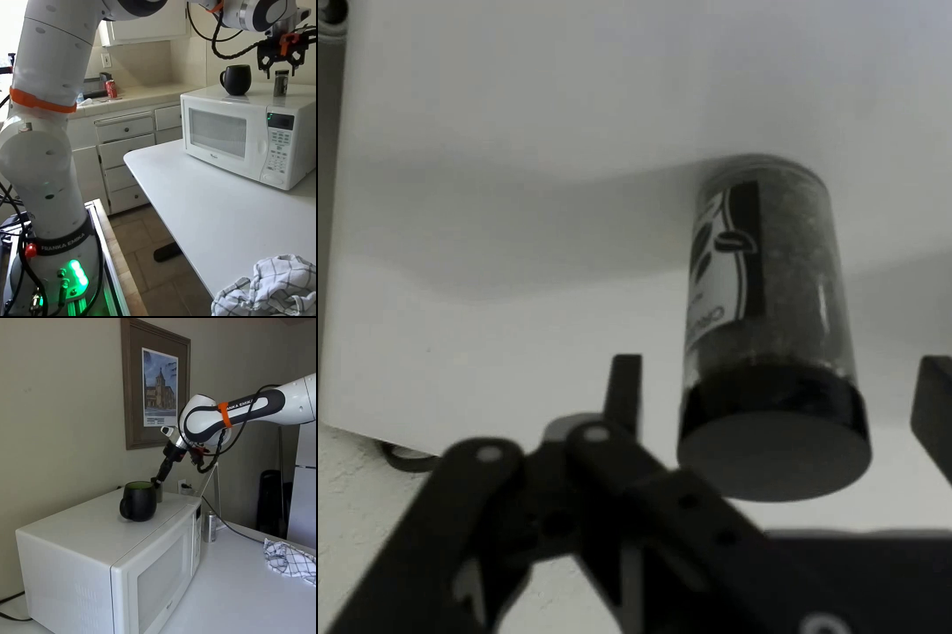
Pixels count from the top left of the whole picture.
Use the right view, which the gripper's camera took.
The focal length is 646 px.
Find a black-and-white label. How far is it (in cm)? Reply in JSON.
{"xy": [735, 265], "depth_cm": 16.4}
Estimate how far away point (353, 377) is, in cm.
30.3
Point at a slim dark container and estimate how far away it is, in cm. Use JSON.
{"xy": [773, 331], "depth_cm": 14.8}
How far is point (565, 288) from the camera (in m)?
0.24
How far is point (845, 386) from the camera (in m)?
0.14
